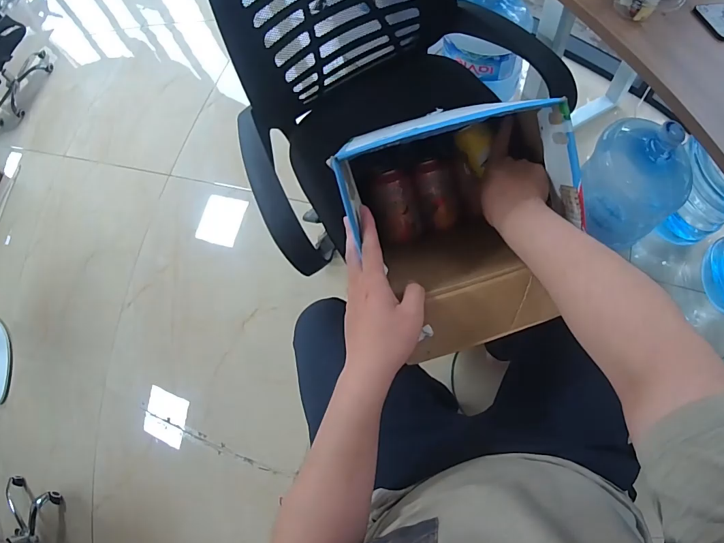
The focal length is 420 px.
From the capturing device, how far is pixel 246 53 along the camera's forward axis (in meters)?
0.643

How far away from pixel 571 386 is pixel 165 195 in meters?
1.439

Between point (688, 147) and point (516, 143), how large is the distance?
2.077ft

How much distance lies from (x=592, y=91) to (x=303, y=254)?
47.47 inches

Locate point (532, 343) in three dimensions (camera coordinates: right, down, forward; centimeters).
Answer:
(23.0, 10.1, 53.3)

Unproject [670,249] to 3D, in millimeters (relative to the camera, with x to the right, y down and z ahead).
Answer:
(944, -63, 1035)

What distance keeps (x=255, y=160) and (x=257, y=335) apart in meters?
0.667

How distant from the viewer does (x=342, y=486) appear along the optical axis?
0.371 m

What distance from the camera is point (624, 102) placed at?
1141 mm

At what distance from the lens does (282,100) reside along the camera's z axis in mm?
750

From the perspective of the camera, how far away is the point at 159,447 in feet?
3.955

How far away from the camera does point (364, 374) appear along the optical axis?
0.393m

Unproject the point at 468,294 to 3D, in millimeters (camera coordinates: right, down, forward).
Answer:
(117, 26, 451)

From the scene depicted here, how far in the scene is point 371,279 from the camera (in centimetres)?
42.9

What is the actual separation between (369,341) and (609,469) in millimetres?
332

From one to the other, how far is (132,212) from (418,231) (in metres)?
1.243

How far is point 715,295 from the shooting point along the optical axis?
93.6cm

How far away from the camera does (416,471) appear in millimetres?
485
